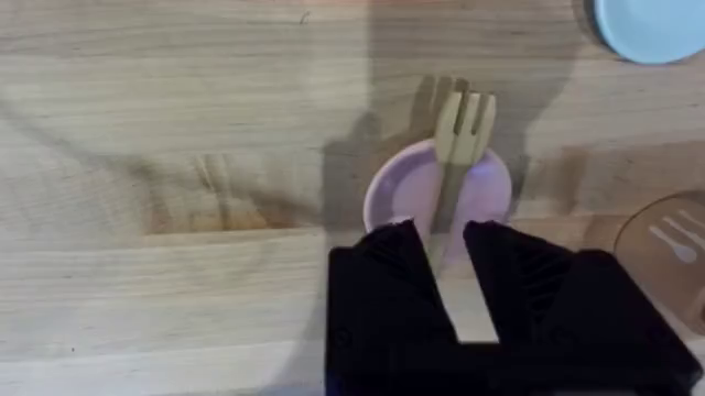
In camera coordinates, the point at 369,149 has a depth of 20.3 cm.
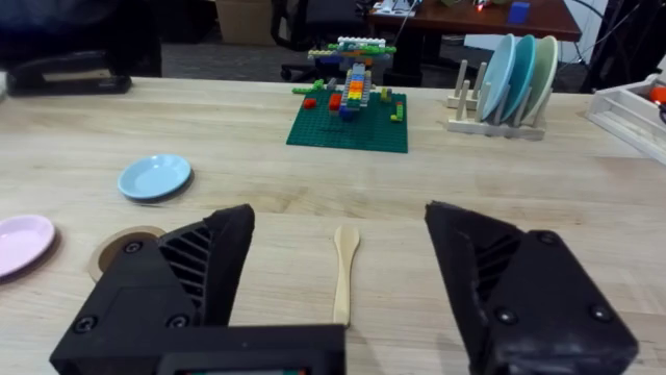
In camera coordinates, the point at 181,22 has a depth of 292.6 cm.
